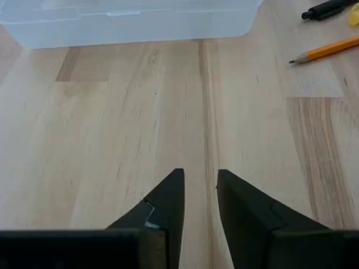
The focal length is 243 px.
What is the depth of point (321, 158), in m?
0.150
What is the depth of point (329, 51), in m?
0.196
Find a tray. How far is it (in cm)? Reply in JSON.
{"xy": [125, 19], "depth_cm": 20.8}
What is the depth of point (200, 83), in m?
0.188
